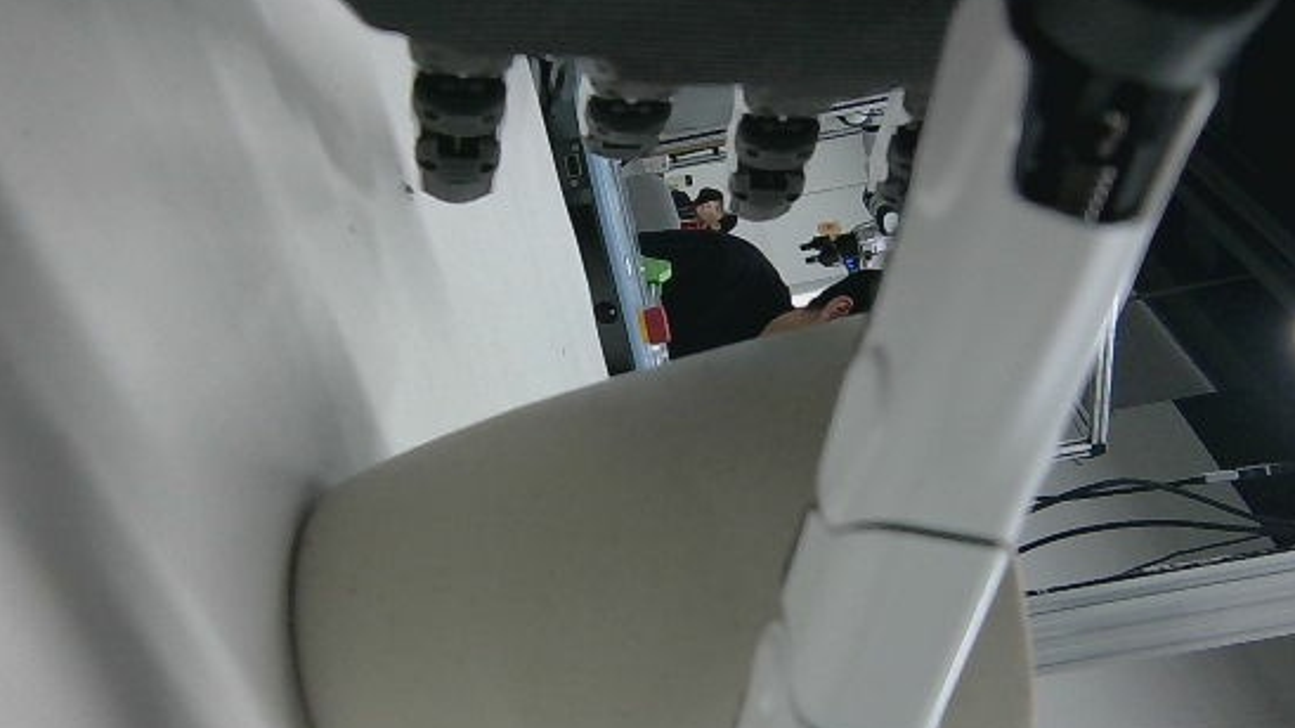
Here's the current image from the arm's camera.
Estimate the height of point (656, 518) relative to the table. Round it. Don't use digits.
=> Six centimetres.
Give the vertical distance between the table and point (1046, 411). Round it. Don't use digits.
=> Ten centimetres.
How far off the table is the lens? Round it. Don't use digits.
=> Seven centimetres.
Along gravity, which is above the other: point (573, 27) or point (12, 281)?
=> Point (573, 27).
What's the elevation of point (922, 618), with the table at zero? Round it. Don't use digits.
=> Nine centimetres.
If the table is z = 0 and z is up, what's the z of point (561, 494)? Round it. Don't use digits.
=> Five centimetres.
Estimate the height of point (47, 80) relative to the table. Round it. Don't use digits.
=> Zero centimetres.
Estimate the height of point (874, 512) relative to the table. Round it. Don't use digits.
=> Eight centimetres.
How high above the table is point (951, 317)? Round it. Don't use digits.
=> Nine centimetres.
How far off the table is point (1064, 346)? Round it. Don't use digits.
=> Ten centimetres.
